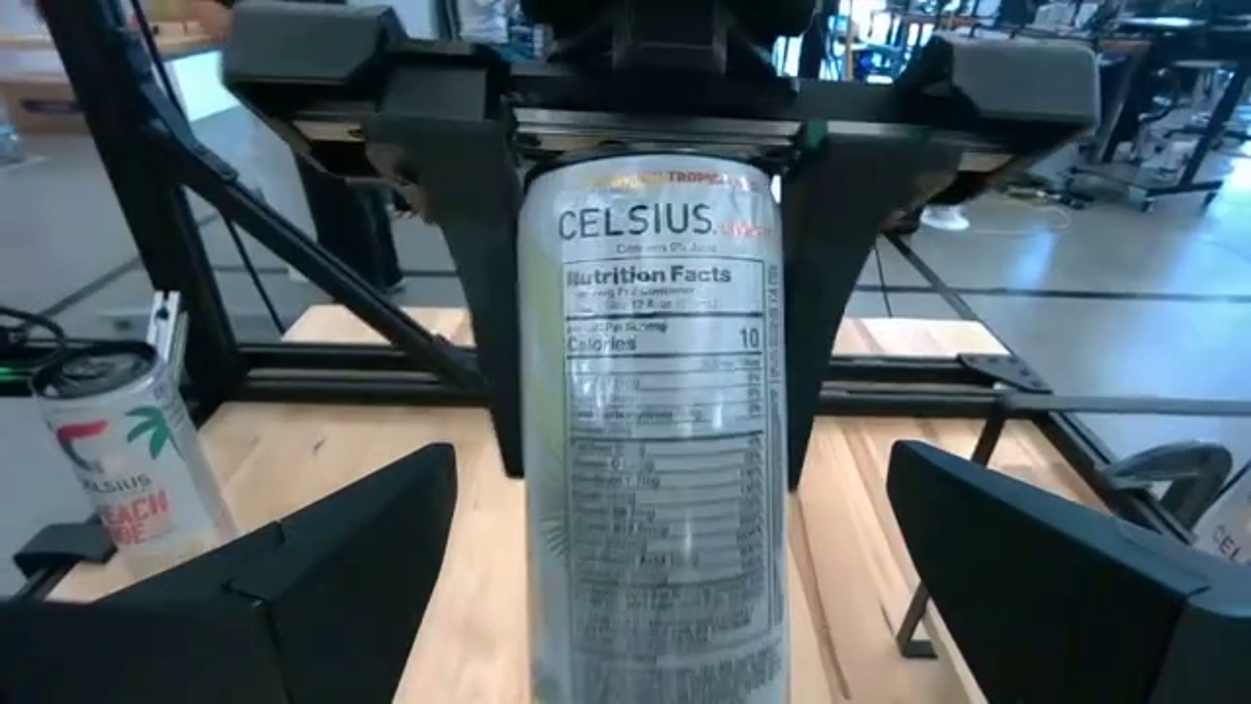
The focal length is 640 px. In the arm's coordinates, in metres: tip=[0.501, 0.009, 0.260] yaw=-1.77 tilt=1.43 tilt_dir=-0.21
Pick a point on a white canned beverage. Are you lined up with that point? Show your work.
White canned beverage: pixel (653, 372)
Where the gripper would land if lowered vertically: (675, 507)
Offset right in the image: about -0.005 m
Offset up in the image: about 0.012 m
Image right, in the arm's axes = (cos(yaw), sin(yaw)) = (cos(-1.77), sin(-1.77)) = (-0.198, -0.980)
Image up, in the arm's axes = (-sin(yaw), cos(yaw)) = (0.980, -0.198)
Move = offset right * image right + offset up * image up = -0.005 * (-0.198, -0.980) + 0.012 * (0.980, -0.198) = (0.013, 0.003) m
New position = tip + move = (0.501, 0.009) + (0.013, 0.003) = (0.514, 0.012) m
Length of the move = sqrt(0.013^2 + 0.003^2) = 0.013 m
Lined up (within 0.02 m)? 0.013 < 0.02, so yes
